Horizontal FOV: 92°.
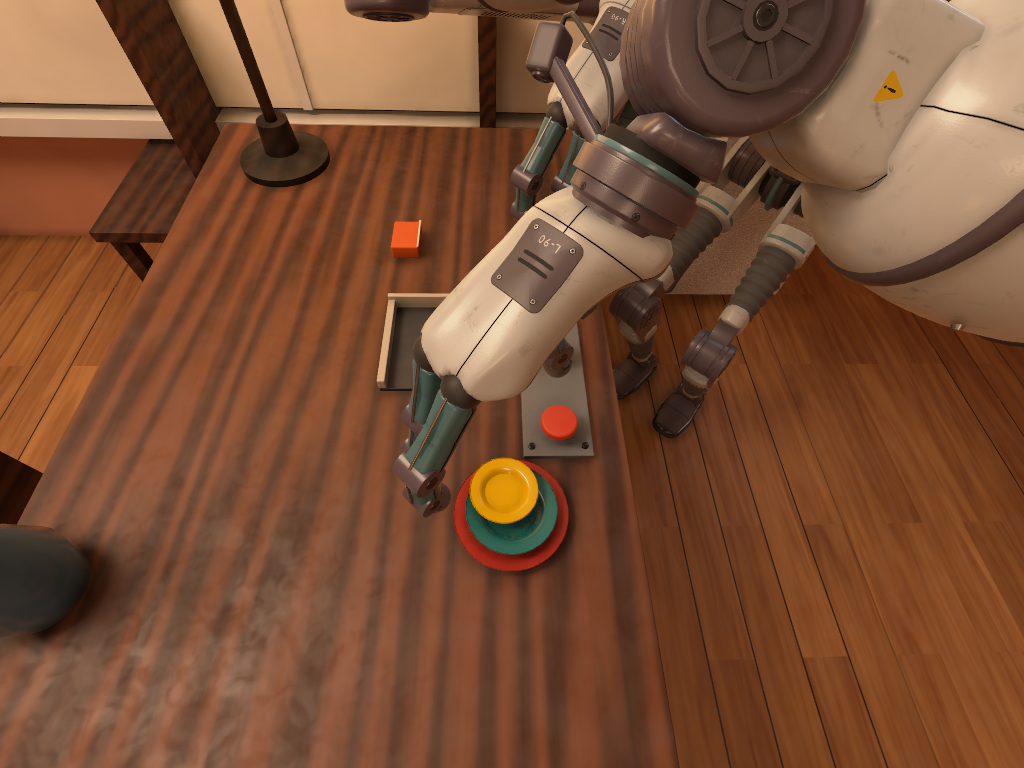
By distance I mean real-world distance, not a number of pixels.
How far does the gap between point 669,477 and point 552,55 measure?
4.514 ft

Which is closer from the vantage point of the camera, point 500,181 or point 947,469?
point 500,181

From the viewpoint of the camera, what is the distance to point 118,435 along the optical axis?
70.0 centimetres

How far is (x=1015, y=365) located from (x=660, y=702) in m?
2.09

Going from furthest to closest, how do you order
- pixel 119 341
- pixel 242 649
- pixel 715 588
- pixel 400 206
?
pixel 715 588
pixel 400 206
pixel 119 341
pixel 242 649

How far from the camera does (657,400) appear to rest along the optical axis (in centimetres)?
163.8

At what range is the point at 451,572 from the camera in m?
0.61

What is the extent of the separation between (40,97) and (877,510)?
276.7 cm

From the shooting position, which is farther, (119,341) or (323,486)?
(119,341)

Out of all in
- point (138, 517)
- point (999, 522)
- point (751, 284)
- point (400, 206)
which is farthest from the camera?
point (999, 522)

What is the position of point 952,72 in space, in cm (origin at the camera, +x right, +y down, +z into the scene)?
(17.1, -12.1, 19.2)

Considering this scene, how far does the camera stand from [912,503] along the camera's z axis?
57.94 inches

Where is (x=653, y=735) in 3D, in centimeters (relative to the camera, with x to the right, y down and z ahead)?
(15.2, 37.8, 53.1)

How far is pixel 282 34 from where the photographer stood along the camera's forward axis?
1345 mm

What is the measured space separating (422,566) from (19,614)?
0.41 m

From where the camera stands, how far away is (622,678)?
22.02 inches

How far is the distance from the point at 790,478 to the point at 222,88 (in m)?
2.06

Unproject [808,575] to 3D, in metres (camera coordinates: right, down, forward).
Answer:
(0.808, 0.522, 1.348)

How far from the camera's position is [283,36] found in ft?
4.43

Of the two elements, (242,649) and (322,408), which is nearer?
(242,649)

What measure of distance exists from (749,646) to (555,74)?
1404mm

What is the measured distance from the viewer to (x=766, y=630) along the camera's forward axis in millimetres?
1269

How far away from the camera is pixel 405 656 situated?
0.56 meters
